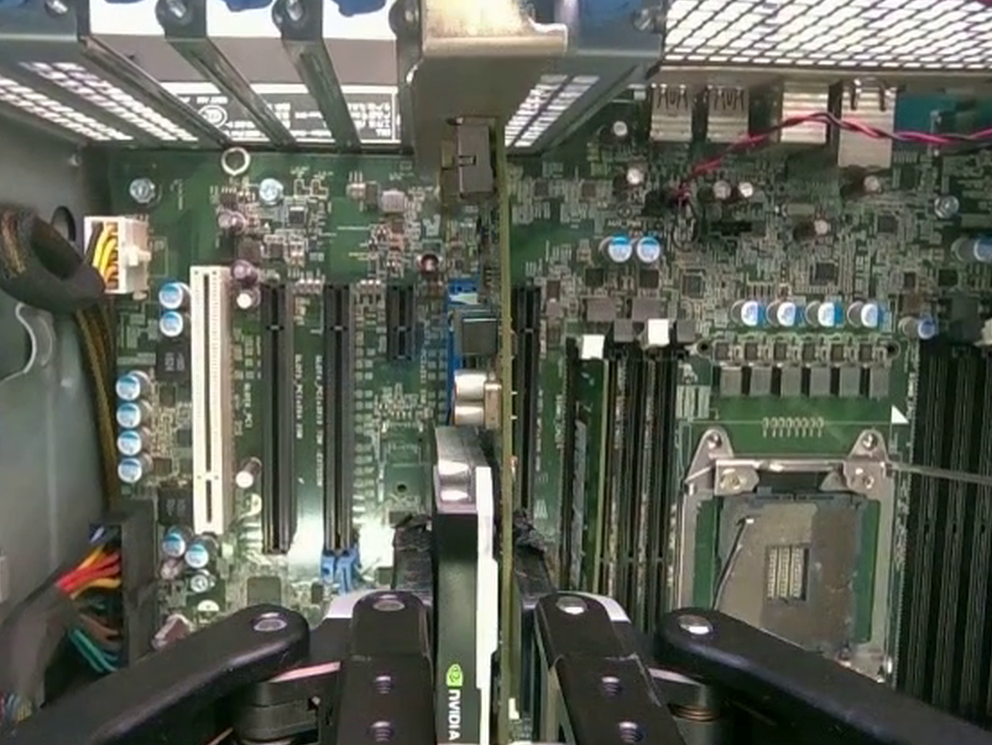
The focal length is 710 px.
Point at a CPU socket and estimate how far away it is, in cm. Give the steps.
Location: (783, 554)
Opposite edges: (679, 543), (890, 554)
Apparent size = sqrt((890 - 679)^2 + (554 - 543)^2) = 211 px
Real size: about 7.7 cm
Depth = focal length * real size / apparent size = 710 * 7.7 / 211 = 25.9 cm
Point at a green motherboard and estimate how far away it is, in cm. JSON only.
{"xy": [382, 251], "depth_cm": 23.4}
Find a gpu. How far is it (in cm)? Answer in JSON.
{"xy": [464, 513], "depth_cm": 13.1}
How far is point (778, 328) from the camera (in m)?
0.240
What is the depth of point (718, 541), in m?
0.243
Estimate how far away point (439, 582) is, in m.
0.129
